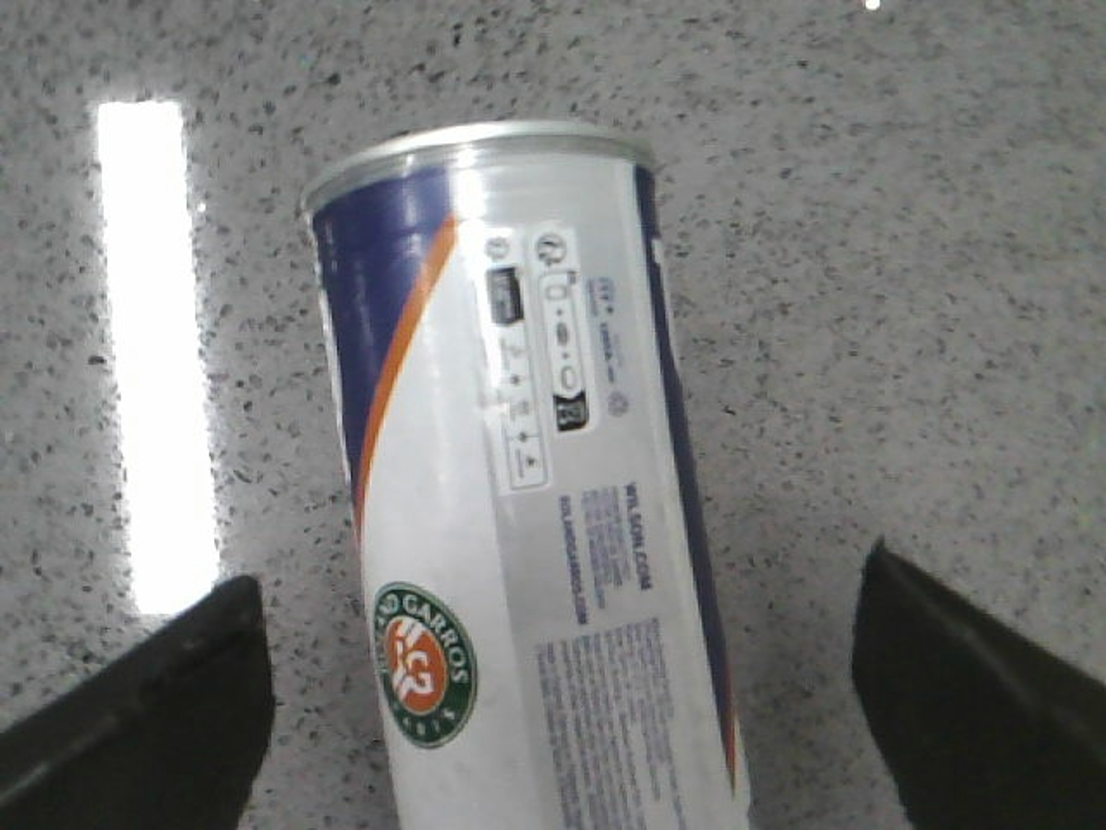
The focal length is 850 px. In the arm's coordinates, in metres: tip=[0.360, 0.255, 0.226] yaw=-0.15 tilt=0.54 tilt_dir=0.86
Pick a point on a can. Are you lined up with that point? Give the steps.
Can: pixel (538, 517)
Where the gripper would land: (510, 596)
Offset right in the picture ≈ 0.005 m
Offset up in the picture ≈ 0.014 m
Picture right, in the arm's axes = (cos(yaw), sin(yaw)) = (cos(-0.15), sin(-0.15)) = (0.989, -0.149)
Picture up, in the arm's axes = (-sin(yaw), cos(yaw)) = (0.149, 0.989)
Move = offset right × picture right + offset up × picture up = 0.005 × (0.989, -0.149) + 0.014 × (0.149, 0.989) = (0.007, 0.013) m
Target = tip + move = (0.360, 0.255) + (0.007, 0.013) = (0.367, 0.268) m
Length of the move = √(0.007² + 0.013²) = 0.015 m
Lined up (within 0.02 m)? 0.015 < 0.02, so yes
